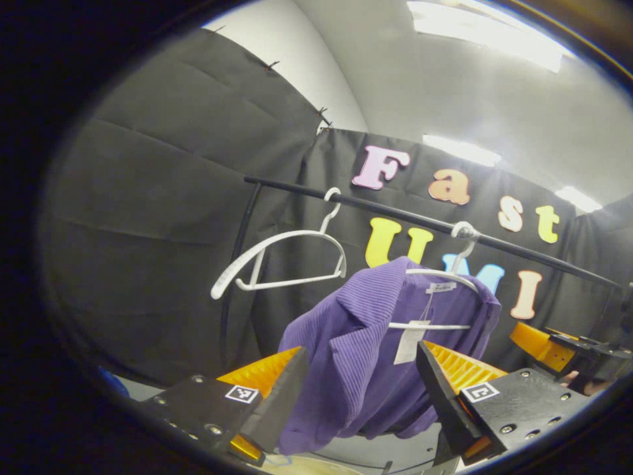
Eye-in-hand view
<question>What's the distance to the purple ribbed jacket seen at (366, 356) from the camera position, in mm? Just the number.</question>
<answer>178</answer>
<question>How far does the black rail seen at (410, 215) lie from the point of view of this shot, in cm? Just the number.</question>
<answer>32.5</answer>
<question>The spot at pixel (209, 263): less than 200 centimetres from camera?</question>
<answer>yes</answer>
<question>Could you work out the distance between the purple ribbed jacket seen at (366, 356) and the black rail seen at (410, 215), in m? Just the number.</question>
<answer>0.259</answer>
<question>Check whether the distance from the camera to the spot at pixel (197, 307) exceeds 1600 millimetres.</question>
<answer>no</answer>
